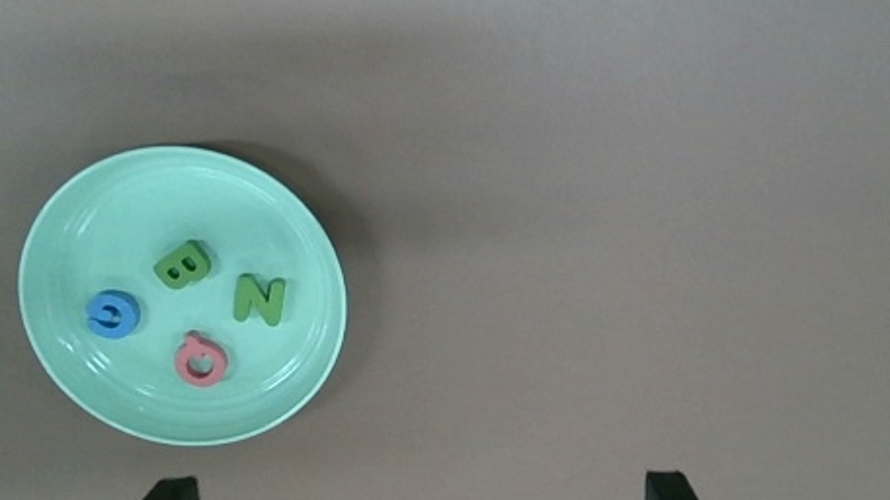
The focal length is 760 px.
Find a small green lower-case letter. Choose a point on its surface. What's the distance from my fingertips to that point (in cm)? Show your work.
Where the fingertips would meet: pixel (423, 487), depth ~ 16.4 cm
Small green lower-case letter: pixel (248, 295), depth ~ 48.2 cm
Forward = object depth - fingertip depth = 48.2 - 16.4 = 31.8 cm
Right of the fingertips ~ -13.2 cm
Down from the fingertips ~ -0.6 cm
Distance = sqrt(forward**2 + right**2 + down**2) = sqrt(31.8**2 + (-13.2)**2 + (-0.6)**2) = 34.4 cm
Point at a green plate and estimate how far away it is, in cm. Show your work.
Position in the image: (149, 200)
Opposite edges: (20, 295), (344, 295)
Size in the image = 344 - 20 = 324 px
Real size ~ 19.6 cm
Depth = focal length * real size / size in the image = 760 * 19.6 / 324 = 46.0 cm
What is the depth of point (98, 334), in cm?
48.5
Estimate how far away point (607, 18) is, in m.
0.458
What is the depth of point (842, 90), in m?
0.477
